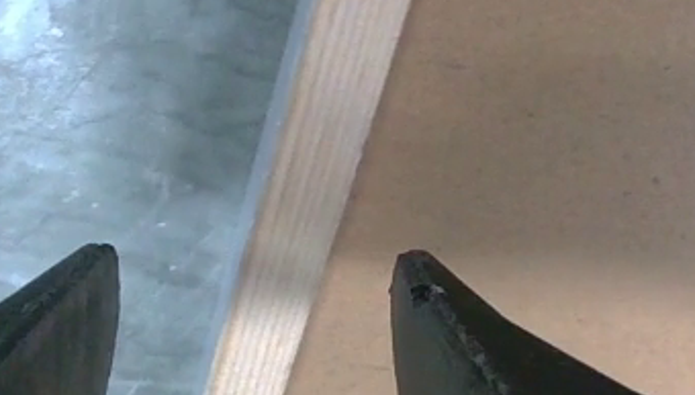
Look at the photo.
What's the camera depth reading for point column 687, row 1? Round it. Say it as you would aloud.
Six inches
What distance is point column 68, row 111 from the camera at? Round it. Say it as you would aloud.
Six inches
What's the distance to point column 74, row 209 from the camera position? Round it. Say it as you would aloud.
Seven inches
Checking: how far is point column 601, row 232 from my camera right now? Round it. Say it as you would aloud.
Seven inches
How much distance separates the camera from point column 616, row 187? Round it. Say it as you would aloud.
Seven inches
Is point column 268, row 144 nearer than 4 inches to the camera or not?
No
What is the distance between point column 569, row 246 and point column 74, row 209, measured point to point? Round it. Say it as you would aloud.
Four inches
